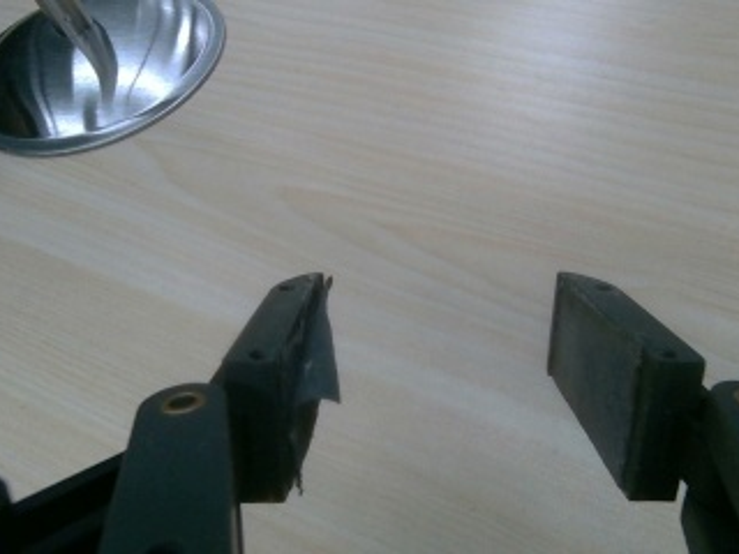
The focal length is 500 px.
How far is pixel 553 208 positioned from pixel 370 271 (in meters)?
0.080

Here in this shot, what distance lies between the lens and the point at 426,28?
26.6 cm

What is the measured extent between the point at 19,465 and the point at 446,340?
0.521 ft

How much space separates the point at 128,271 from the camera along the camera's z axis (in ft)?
0.712

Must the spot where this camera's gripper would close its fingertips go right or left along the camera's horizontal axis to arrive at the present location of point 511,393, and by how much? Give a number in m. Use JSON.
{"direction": "right", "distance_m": 0.035}

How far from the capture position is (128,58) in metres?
0.274

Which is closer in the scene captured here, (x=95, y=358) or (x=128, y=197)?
(x=95, y=358)

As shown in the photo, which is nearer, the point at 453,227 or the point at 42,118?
the point at 453,227

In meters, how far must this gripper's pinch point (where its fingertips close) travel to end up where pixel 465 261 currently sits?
0.090

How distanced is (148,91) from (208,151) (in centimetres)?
5.6

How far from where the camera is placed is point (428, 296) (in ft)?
0.633

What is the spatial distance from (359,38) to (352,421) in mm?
202

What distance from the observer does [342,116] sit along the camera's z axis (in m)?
0.244

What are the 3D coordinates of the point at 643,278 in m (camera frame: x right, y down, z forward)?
(0.104, 0.000, 0.184)

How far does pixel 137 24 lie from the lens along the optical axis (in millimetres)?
283

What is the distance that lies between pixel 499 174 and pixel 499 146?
16mm

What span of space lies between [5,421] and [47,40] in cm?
21.0

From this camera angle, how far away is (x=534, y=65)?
0.244 m

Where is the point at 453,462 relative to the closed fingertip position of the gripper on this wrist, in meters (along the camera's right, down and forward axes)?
(0.013, 0.055, 0.052)

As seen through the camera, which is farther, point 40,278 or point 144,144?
point 144,144

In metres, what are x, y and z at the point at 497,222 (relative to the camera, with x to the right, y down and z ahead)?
(0.053, -0.022, 0.204)

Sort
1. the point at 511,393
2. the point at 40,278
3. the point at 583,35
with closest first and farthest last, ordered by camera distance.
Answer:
1. the point at 511,393
2. the point at 40,278
3. the point at 583,35

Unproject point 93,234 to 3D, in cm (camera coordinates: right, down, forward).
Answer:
(-12.3, -1.9, 22.9)

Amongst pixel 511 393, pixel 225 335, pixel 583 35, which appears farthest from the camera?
pixel 583 35

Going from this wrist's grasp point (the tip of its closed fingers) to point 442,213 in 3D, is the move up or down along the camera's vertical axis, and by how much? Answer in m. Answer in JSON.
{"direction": "up", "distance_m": 0.033}

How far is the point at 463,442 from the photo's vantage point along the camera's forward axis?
166 mm

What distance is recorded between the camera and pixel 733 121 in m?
0.213
